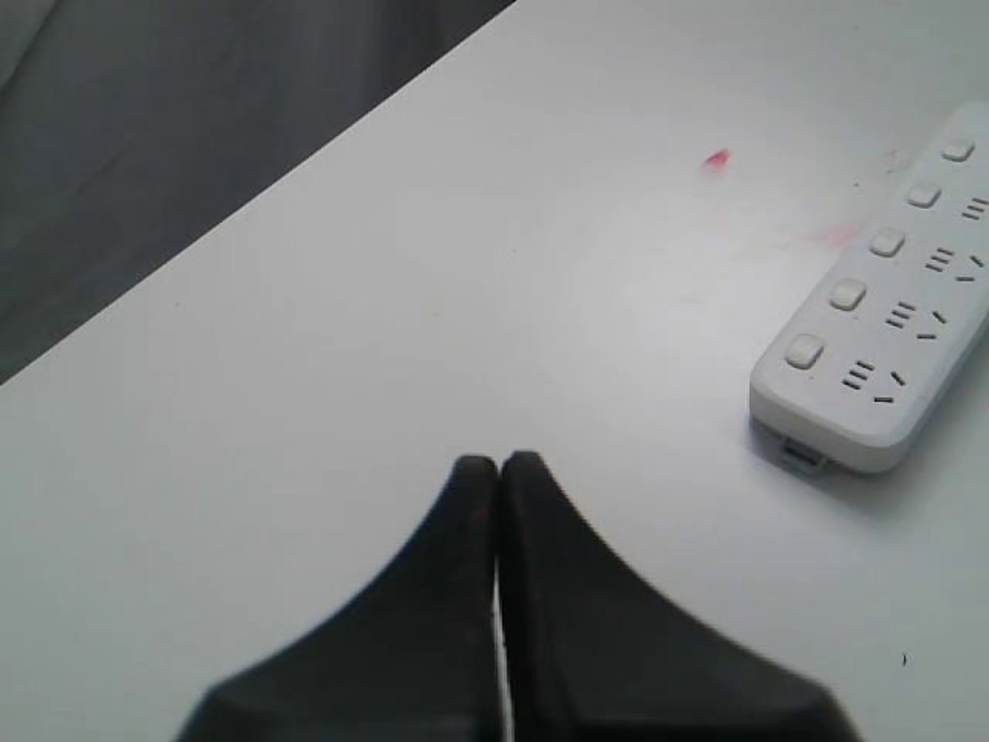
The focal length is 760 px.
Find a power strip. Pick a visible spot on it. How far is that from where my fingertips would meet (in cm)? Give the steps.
Where the fingertips would meet: at (502, 539), depth ≈ 12.0 cm
Power strip: at (884, 325), depth ≈ 36.3 cm
Ahead = object depth - fingertip depth = 36.3 - 12.0 = 24.3 cm
Right of the fingertips ≈ 18.4 cm
Down from the fingertips ≈ -3.7 cm
Total distance = √(ahead² + right² + down²) = √(24.3² + 18.4² + (-3.7)²) = 30.7 cm
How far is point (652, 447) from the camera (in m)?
0.389
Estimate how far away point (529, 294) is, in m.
0.483
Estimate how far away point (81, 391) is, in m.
0.519
